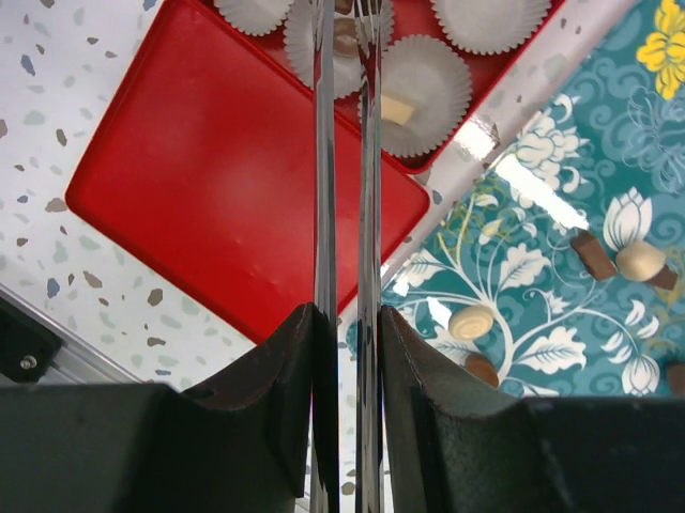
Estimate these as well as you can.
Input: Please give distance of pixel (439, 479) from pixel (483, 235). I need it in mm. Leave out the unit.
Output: 297
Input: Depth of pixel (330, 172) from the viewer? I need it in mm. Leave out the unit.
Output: 143
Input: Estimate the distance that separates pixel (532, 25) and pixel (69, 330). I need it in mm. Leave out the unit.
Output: 472
